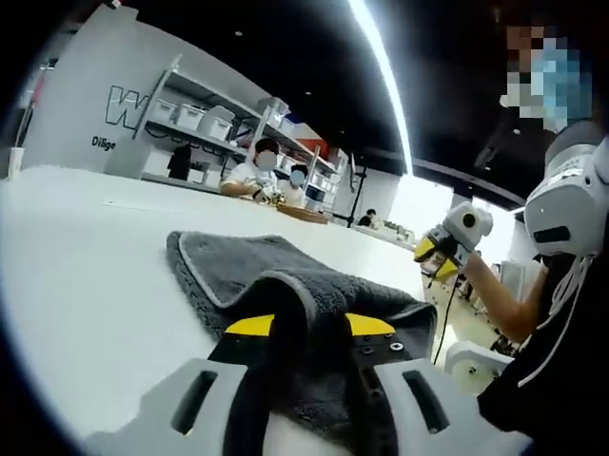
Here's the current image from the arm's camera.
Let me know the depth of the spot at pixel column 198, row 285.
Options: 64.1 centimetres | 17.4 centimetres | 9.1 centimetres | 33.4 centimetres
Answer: 17.4 centimetres
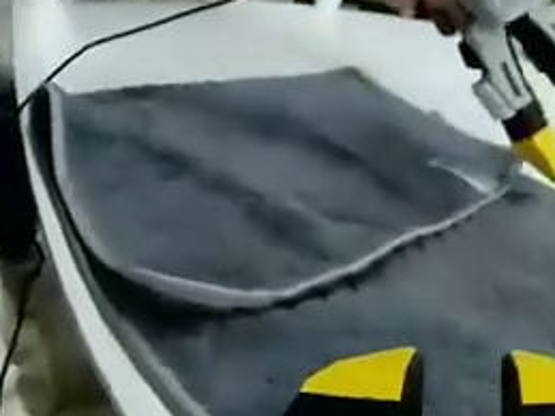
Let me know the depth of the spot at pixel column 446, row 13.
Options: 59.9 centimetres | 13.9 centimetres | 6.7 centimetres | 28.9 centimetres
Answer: 28.9 centimetres
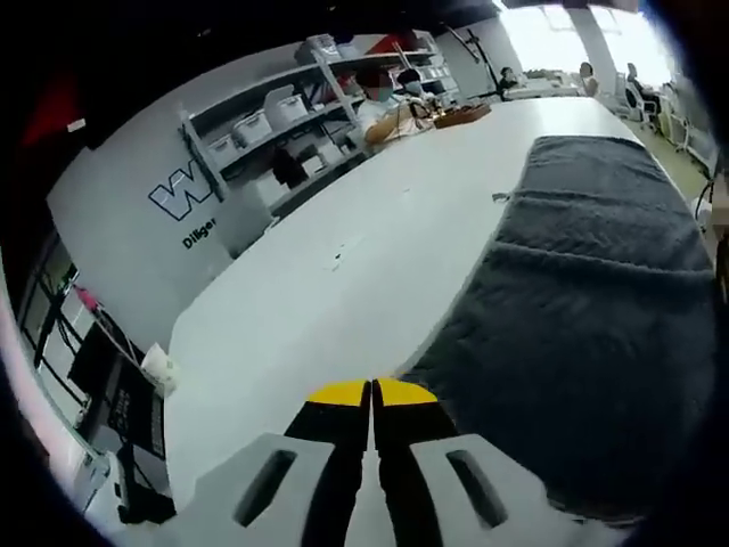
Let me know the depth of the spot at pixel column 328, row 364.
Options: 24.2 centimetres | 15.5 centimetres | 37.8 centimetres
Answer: 24.2 centimetres
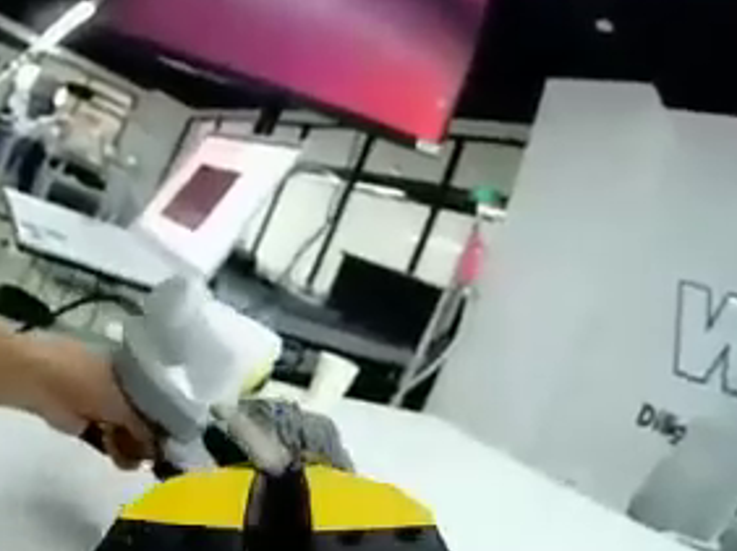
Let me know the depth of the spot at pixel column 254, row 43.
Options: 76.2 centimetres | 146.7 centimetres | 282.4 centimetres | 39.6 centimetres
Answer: 76.2 centimetres
